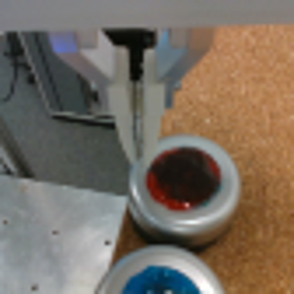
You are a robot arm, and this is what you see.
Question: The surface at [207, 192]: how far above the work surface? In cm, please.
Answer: 4.0 cm

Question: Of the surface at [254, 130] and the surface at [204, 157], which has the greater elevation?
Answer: The surface at [204, 157]

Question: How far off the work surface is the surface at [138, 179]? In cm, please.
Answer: 3.7 cm

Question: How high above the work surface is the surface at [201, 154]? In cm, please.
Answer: 4.1 cm

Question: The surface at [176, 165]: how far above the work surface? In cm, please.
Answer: 4.2 cm

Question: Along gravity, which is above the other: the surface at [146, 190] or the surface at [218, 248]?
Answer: The surface at [146, 190]

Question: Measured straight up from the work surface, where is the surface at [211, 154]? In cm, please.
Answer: 3.9 cm

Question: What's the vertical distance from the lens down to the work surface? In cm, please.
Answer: 22.4 cm

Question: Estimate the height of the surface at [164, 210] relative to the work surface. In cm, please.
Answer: 3.7 cm

